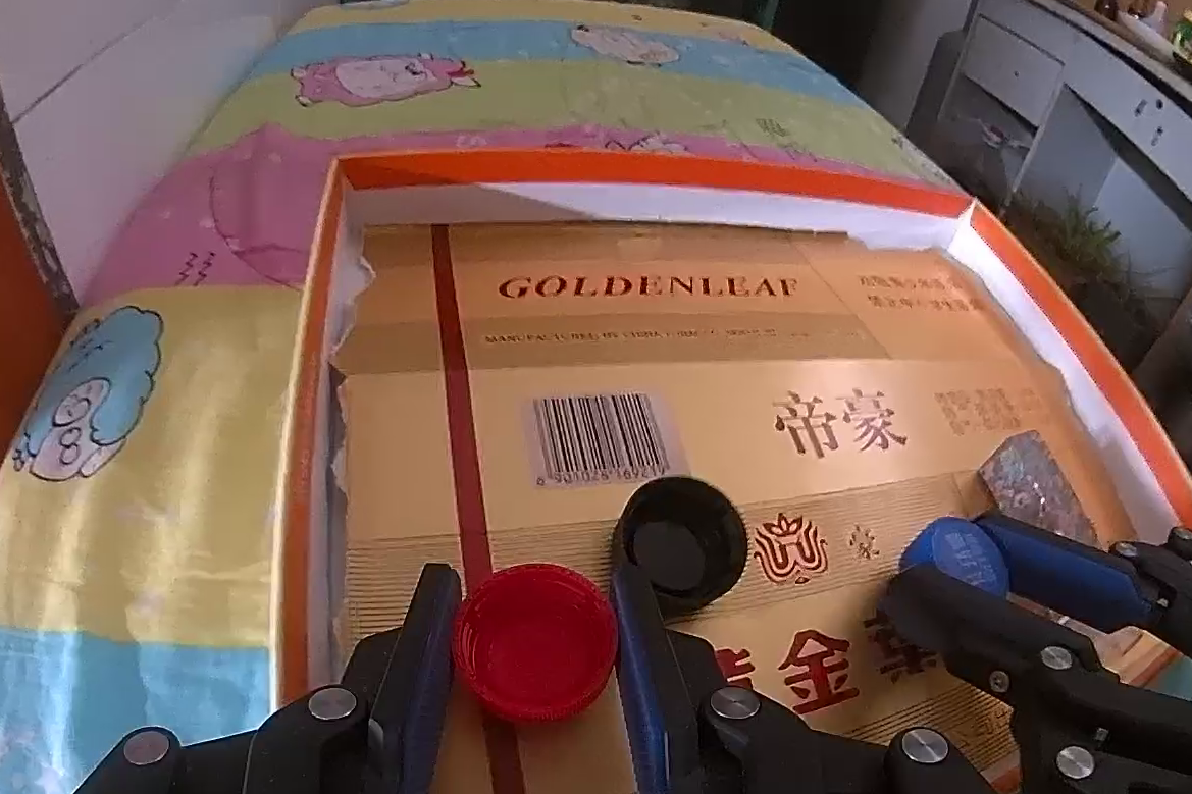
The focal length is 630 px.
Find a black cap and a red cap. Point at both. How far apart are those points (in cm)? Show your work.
Black cap: pixel (678, 529), depth ≈ 14.2 cm
Red cap: pixel (536, 635), depth ≈ 11.8 cm
Offset in the image plane ≈ 3.7 cm
Depth offset = 14.2 - 11.8 = 2.4 cm
Total distance = √(offset in the image plane² + depth offset²) = √(3.7² + 2.4²) = 4.4 cm
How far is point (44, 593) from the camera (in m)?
0.12
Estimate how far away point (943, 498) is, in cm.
16.3
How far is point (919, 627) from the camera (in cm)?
11.8
